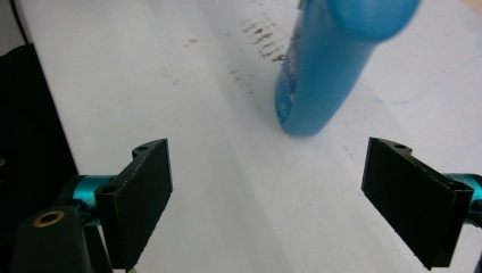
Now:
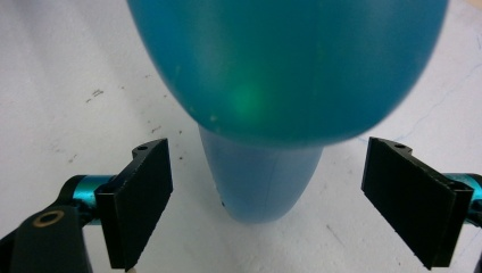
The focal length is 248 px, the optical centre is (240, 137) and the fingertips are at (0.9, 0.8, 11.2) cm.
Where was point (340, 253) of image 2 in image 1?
[351, 164]
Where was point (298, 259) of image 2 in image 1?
[323, 165]
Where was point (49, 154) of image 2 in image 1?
[160, 77]
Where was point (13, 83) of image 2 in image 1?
[133, 25]
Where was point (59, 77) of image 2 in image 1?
[165, 26]
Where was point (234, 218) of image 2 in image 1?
[285, 132]
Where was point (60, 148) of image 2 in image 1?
[168, 74]
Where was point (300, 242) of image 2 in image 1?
[326, 155]
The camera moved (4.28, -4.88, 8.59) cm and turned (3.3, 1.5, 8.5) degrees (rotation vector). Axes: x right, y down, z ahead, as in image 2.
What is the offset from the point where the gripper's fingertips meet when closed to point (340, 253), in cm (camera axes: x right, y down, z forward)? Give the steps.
Same point in image 1: (351, 164)
Lens distortion: small
Corrected for the turn = (351, 164) rotated by (-3.3, -1.5, -8.5) degrees = (348, 162)
Disparity in y = 162 - 253 = -91 px
Pixels from centre = 162 - 137 = 25 px
Depth = (focal length × move down - pixels from centre × move ahead) / disparity = (248 × (-4.88) - 25 × 8.59) / (-91) = (-1210.24 - 214.75) / (-91) = -1424.99 / (-91) = 15.7 cm
Right of the camera ≈ 6.4 cm
Down from the camera ≈ 7.4 cm
From the fingertips = (right, down, depth) - fingertips = (6.4, 7.4, 15.7) - (0.9, 0.8, 11.2) = (5.5, 6.6, 4.5) cm
If I closed now, would that point be between the fingertips? no
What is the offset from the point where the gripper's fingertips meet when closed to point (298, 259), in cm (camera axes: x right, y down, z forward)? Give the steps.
Same point in image 1: (323, 165)
Lens distortion: small
Corrected for the turn = (323, 165) rotated by (-3.3, -1.5, -8.5) degrees = (321, 167)
Disparity in y = 167 - 259 = -92 px
Pixels from centre = 167 - 137 = 30 px
Depth = (focal length × move down - pixels from centre × move ahead) / disparity = (248 × (-4.88) - 30 × 8.59) / (-92) = (-1210.24 - 257.7) / (-92) = -1467.94 / (-92) = 16.0 cm
Right of the camera = (x - centre x) × depth / focal length = (298 - 240) × 16.0 / 248 = 3.7 cm
Down from the camera = (y - centre y) × depth / focal length = (259 - 137) × 16.0 / 248 = 7.9 cm
From the fingertips = (right, down, depth) - fingertips = (3.7, 7.9, 16.0) - (0.9, 0.8, 11.2) = (2.8, 7.1, 4.8) cm
If I closed now, would that point be between the fingertips? no
